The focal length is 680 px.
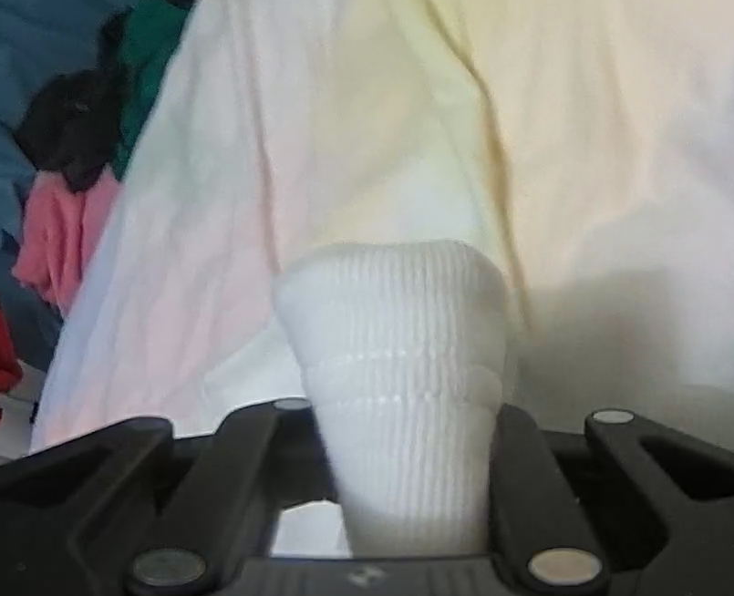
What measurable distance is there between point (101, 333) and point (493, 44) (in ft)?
1.203

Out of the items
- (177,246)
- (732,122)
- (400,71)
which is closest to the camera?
(732,122)

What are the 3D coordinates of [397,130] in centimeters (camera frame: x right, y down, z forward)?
(1.2, -6.6, 26.5)

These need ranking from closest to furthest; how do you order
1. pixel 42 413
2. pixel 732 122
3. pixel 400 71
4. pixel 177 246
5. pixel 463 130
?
pixel 732 122
pixel 463 130
pixel 400 71
pixel 177 246
pixel 42 413

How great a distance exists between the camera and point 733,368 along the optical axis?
0.457 feet

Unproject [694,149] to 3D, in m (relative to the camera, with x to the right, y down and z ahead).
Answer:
(0.088, -0.038, 0.164)

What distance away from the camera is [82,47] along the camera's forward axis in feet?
4.774

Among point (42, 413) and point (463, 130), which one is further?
point (42, 413)

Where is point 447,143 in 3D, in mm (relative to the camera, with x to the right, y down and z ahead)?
(29, -55, 238)

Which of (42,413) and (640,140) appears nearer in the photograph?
(640,140)

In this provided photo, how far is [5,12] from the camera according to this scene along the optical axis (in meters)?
1.342

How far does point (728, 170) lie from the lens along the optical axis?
154 mm

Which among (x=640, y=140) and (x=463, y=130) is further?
(x=463, y=130)

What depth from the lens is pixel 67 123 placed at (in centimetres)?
126.6

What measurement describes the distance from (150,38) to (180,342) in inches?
35.67

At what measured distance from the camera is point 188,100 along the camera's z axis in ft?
1.601

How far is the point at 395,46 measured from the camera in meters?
0.288

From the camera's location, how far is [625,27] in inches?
7.56

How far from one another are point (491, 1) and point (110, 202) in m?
1.089

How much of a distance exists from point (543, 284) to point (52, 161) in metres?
1.413

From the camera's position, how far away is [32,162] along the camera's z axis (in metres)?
1.432

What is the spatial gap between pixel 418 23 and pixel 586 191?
0.449ft

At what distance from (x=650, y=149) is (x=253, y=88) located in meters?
0.276
